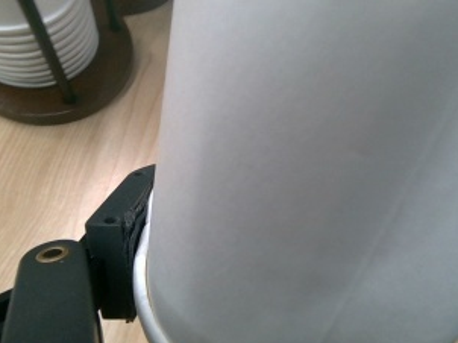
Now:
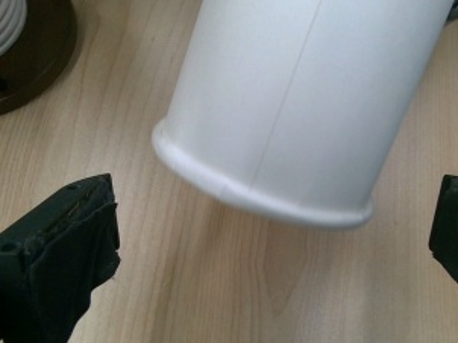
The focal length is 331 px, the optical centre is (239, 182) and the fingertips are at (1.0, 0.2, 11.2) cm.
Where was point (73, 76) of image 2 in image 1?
[126, 98]
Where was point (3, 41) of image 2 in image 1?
[79, 66]
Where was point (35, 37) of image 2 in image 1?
[102, 65]
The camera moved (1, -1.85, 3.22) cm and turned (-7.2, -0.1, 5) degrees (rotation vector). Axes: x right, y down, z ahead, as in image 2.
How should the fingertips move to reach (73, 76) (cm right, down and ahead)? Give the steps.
Match in image 1: (126, 98)
Lens distortion: small
Without the rotation = (126, 98) rotated by (7.2, 0.1, -5) degrees = (113, 63)
Disparity in x = 113 − 73 = 40 px
Pixels from centre = 113 − 239 = -126 px
Depth = (focal length × move right − pixels from centre × move ahead) ÷ disparity = (331 × 1 − (-126) × 3.22) ÷ 40 = (331 − (-405.72)) ÷ 40 = 736.72 ÷ 40 = 18.4 cm
Right of the camera = (x − centre x) × depth ÷ focal length = (73 − 239) × 18.4 ÷ 331 = -9.2 cm
Down from the camera = (y − centre y) × depth ÷ focal length = (76 − 182) × 18.4 ÷ 331 = -5.9 cm
Offset = (right, down, depth) − fingertips = (-9.2, -5.9, 18.4) − (1.0, 0.2, 11.2) = (-10.2, -6.1, 7.2) cm
Between the fingers? no
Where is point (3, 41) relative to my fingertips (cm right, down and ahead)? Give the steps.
Match in image 1: (79, 66)
Lens distortion: small
Without the rotation = (79, 66) rotated by (7.2, 0.1, -5) degrees = (60, 33)
Disparity in x = 60 − 3 = 57 px
Pixels from centre = 60 − 239 = -179 px
Depth = (focal length × move right − pixels from centre × move ahead) ÷ disparity = (331 × 1 − (-179) × 3.22) ÷ 57 = (331 − (-576.38)) ÷ 57 = 907.38 ÷ 57 = 15.9 cm
Right of the camera ≈ -11.5 cm
Down from the camera ≈ -6.8 cm
Offset = (right, down, depth) − fingertips = (-11.5, -6.8, 15.9) − (1.0, 0.2, 11.2) = (-12.5, -7.0, 4.7) cm
Between the fingers? no
